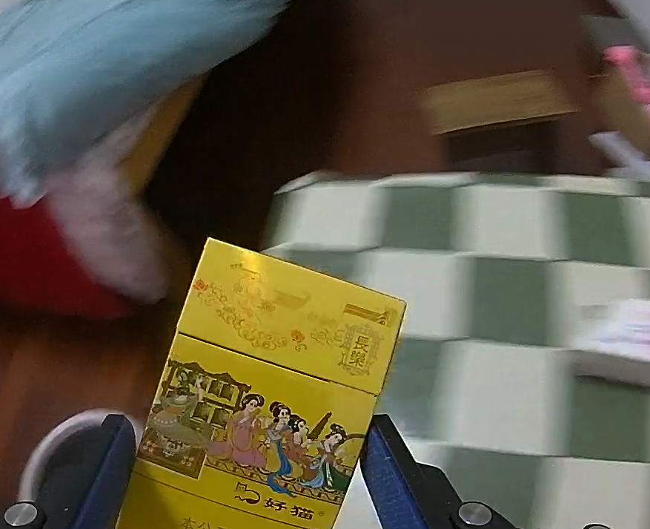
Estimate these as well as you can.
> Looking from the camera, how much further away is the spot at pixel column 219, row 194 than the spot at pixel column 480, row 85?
roughly 328 millimeters
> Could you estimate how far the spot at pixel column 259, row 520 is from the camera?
roughly 100 millimeters
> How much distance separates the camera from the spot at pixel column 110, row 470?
roughly 84 millimeters
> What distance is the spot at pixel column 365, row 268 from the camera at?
roughly 378 millimeters
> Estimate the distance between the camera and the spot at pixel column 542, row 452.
roughly 259 millimeters
